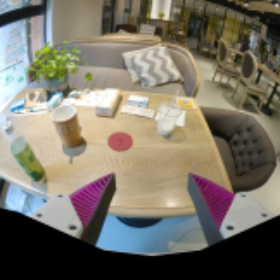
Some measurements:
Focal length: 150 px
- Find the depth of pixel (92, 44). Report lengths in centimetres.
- 138.6 cm
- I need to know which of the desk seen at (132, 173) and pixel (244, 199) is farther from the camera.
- the desk seen at (132, 173)
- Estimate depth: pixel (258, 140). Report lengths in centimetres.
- 67.8 cm
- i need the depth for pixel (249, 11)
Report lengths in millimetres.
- 2817 mm
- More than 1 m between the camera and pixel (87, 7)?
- yes
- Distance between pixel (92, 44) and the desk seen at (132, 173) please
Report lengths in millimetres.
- 1577 mm
